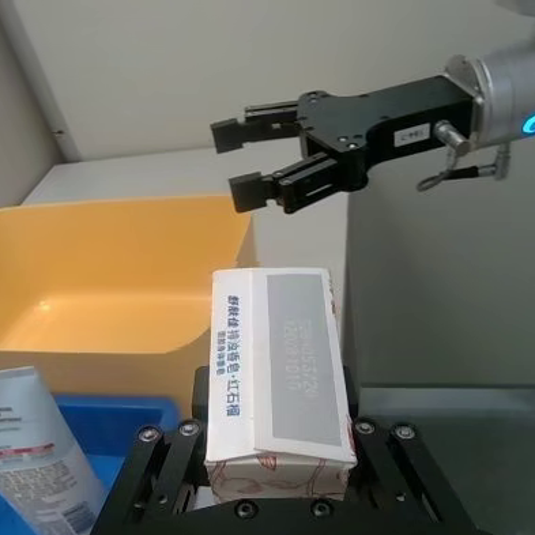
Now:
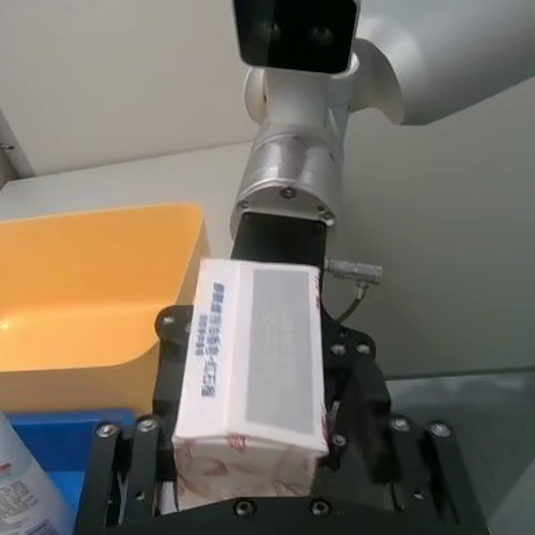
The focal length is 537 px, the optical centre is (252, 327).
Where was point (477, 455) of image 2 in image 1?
[505, 471]
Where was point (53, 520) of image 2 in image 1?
[91, 503]
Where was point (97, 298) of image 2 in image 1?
[138, 286]
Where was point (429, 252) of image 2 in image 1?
[471, 260]
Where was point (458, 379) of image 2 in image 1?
[490, 391]
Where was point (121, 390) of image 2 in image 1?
[163, 378]
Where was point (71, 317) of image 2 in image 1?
[112, 303]
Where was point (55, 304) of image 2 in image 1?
[97, 288]
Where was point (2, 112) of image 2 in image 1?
[54, 96]
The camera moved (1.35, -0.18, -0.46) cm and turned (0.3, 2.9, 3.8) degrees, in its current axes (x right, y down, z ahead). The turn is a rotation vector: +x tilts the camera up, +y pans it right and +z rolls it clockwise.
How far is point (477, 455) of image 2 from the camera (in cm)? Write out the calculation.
Same point in image 1: (505, 471)
Lens distortion: small
Without the rotation = (505, 471) rotated by (-0.3, -2.9, -3.8) degrees = (482, 455)
Shift in x = 482 - 477 = 5 px, too small to triangulate
Depth ≈ 135.8 cm
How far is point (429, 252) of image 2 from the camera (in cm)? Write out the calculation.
Same point in image 1: (471, 260)
Lens distortion: small
Without the rotation = (471, 260) rotated by (-0.3, -2.9, -3.8) degrees = (435, 251)
Shift in x = 435 - 429 = 6 px, too small to triangulate
Depth ≈ 112.9 cm
